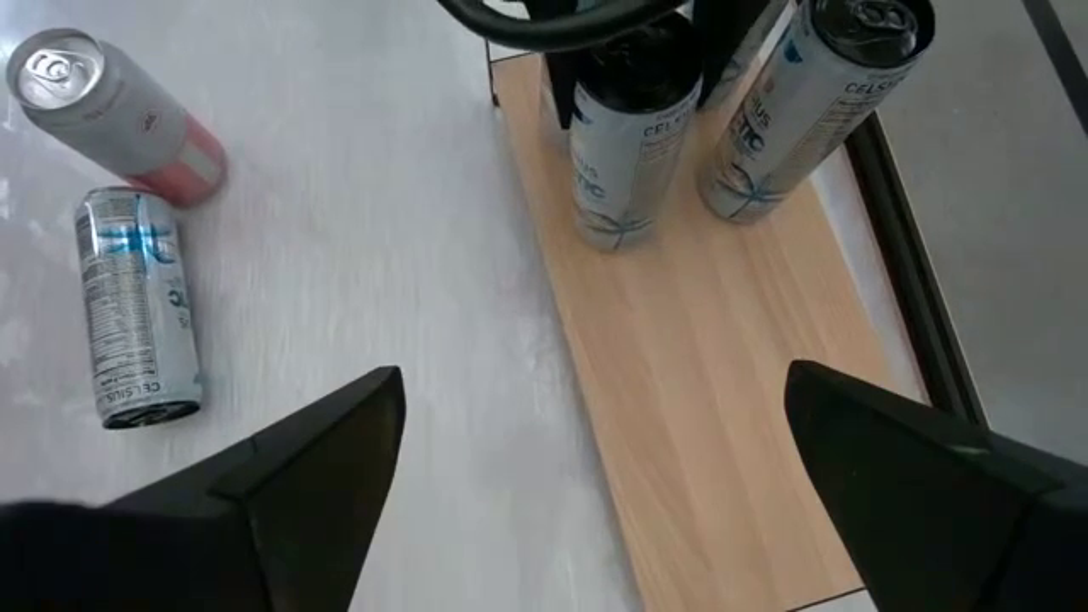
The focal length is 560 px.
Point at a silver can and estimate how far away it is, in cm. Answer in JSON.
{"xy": [852, 45], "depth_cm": 23.3}
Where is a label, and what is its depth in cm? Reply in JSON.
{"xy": [624, 145], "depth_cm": 24.8}
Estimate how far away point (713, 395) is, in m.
0.35
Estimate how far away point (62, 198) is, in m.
0.43
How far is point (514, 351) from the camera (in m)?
0.40
